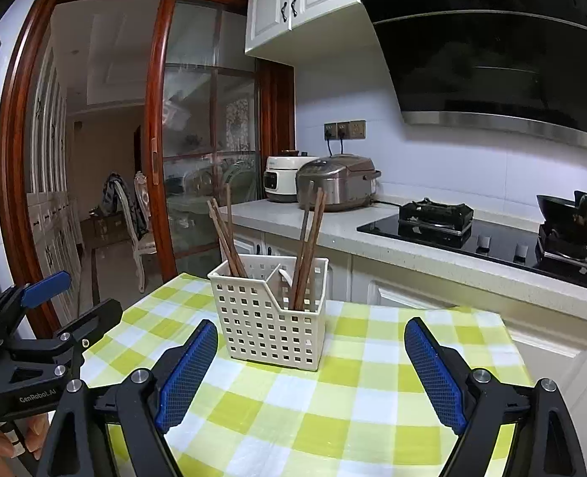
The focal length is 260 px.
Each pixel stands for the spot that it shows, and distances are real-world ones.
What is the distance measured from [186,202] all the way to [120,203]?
122.8 centimetres

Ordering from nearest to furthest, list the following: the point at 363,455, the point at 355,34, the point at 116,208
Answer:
the point at 363,455
the point at 355,34
the point at 116,208

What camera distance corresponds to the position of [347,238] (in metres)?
0.650

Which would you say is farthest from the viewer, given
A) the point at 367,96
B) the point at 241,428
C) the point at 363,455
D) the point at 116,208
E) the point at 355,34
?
the point at 116,208

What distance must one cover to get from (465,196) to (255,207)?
91.6 cm

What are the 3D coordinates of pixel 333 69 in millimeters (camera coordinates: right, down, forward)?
(199, -921, 1194)

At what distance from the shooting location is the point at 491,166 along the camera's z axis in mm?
775

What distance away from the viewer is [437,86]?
72.1cm

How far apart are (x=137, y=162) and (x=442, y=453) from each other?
6.154 metres

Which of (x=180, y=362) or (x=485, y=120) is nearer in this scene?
(x=180, y=362)

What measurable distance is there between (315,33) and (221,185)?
0.941 meters

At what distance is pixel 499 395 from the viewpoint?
0.178ft

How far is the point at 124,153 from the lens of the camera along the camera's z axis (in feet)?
14.464

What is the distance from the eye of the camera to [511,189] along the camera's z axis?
73.0cm

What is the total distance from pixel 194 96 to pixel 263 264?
1.200 meters

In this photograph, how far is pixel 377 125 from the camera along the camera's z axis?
1109mm

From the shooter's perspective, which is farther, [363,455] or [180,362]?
[363,455]

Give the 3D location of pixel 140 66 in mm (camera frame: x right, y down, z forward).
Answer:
(-2522, -2813, 2999)

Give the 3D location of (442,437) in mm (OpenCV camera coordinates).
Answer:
(170, 230, 198)

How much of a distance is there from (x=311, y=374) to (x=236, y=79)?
1.523 metres

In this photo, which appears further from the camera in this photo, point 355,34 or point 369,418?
point 355,34

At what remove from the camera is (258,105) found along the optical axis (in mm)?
1440

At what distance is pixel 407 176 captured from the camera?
1070mm
